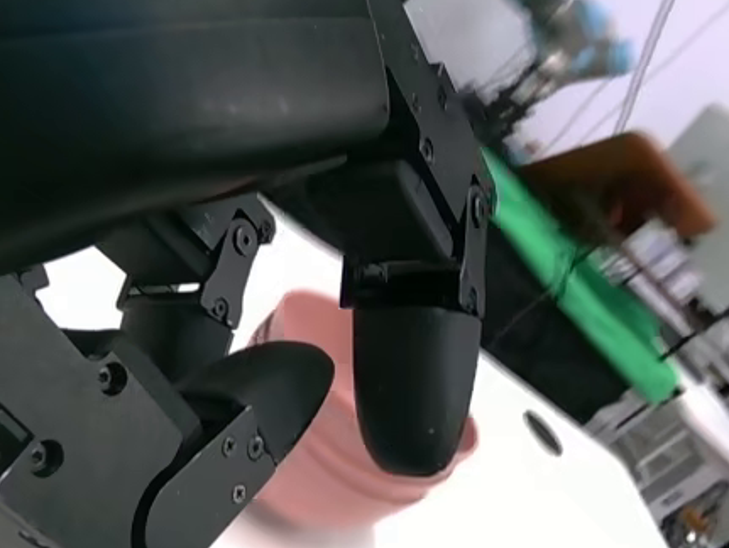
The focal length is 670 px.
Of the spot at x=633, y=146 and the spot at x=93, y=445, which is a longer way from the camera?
the spot at x=633, y=146
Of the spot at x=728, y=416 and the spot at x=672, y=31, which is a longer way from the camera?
the spot at x=672, y=31
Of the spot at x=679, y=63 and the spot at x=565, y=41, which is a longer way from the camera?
the spot at x=679, y=63
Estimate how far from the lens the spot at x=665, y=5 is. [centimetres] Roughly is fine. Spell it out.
two hundred four centimetres
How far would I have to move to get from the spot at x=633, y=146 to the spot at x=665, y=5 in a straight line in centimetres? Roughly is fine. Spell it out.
one hundred twenty-two centimetres
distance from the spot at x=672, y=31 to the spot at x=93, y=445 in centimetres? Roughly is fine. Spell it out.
two hundred thirty-seven centimetres
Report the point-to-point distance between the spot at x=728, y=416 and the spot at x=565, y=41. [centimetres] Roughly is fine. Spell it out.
one hundred three centimetres
